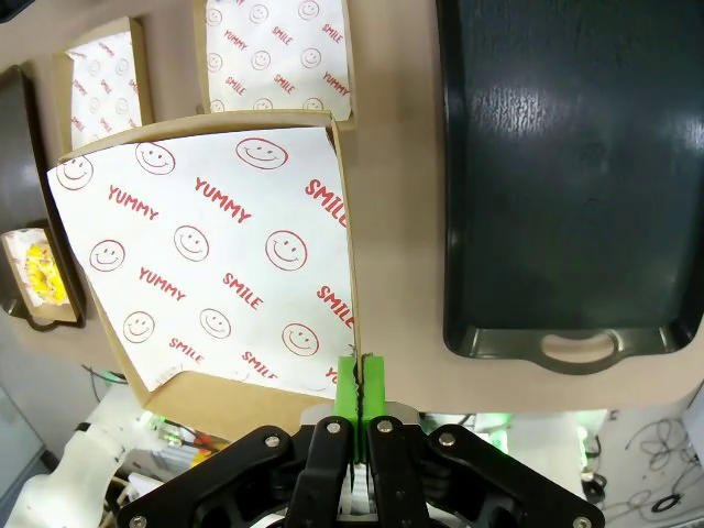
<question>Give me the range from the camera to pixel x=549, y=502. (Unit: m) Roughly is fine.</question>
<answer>Roughly 0.07m from the viewpoint.</answer>
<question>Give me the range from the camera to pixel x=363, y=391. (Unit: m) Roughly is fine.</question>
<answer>Roughly 0.13m from the viewpoint.</answer>
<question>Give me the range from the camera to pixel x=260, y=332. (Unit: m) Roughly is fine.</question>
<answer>Roughly 0.17m from the viewpoint.</answer>
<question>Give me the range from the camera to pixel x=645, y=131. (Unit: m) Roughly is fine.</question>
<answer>Roughly 0.26m from the viewpoint.</answer>
